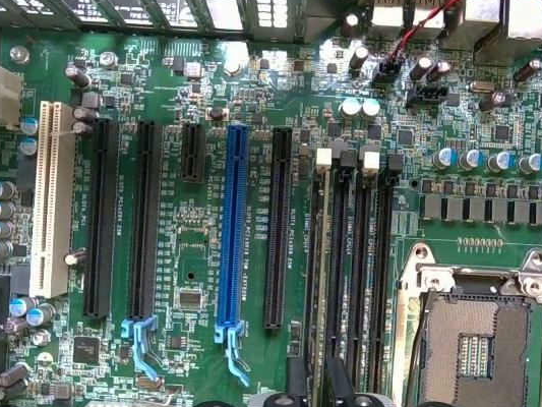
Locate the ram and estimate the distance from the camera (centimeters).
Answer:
[318,277], 17.6 centimeters

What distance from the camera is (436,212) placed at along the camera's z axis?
0.595ft

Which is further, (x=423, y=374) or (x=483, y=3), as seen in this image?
(x=423, y=374)

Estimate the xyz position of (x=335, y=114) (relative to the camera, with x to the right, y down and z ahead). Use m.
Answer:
(0.030, -0.042, 0.190)

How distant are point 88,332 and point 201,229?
7.2cm

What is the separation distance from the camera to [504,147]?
18.7 cm

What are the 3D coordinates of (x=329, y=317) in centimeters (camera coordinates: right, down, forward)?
(2.8, 5.3, 18.4)

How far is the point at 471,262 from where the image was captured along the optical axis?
184 millimetres

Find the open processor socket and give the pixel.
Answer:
(476, 352)

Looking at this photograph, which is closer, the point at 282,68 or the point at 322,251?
the point at 322,251

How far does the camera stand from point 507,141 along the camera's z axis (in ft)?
0.61

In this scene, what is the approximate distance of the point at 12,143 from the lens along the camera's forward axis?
19.2 centimetres

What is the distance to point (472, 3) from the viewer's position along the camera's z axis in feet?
0.53

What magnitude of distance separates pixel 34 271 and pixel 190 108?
0.10 meters

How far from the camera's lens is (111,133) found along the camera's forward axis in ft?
0.61

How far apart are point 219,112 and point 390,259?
10.6cm

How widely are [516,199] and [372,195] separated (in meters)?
0.07

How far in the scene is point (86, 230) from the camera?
0.19 metres
